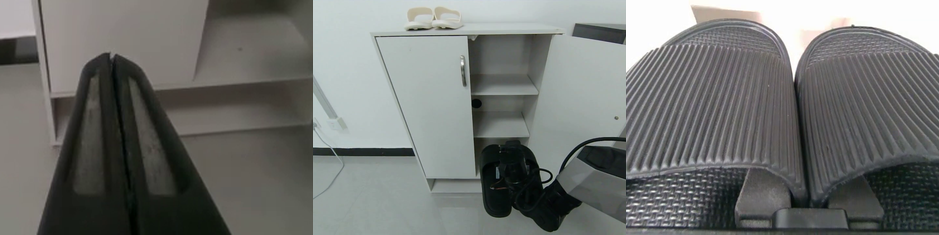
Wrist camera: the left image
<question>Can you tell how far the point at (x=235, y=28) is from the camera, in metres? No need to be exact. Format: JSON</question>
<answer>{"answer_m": 0.63}</answer>
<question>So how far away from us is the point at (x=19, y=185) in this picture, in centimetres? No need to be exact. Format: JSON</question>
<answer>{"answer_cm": 55}</answer>
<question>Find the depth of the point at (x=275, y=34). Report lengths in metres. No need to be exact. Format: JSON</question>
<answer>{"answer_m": 0.63}</answer>
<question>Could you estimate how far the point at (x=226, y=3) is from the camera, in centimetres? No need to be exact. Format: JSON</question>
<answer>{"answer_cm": 67}</answer>
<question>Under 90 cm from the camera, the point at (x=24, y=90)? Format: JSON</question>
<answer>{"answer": true}</answer>
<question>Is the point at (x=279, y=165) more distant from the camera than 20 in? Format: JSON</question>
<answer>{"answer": true}</answer>
